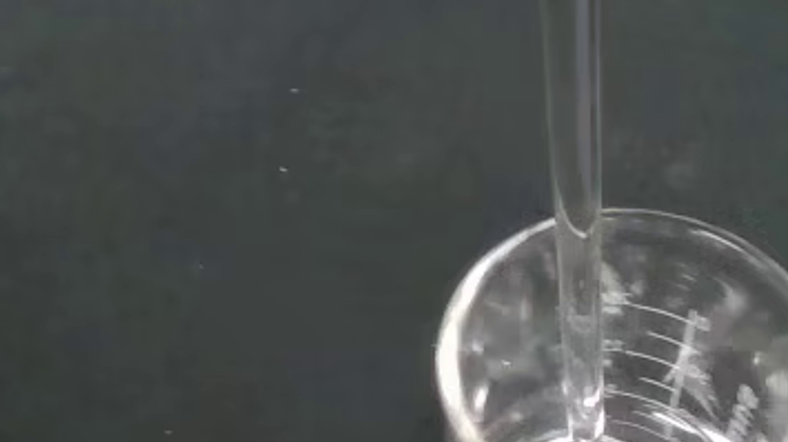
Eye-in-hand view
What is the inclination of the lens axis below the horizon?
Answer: 52 degrees.
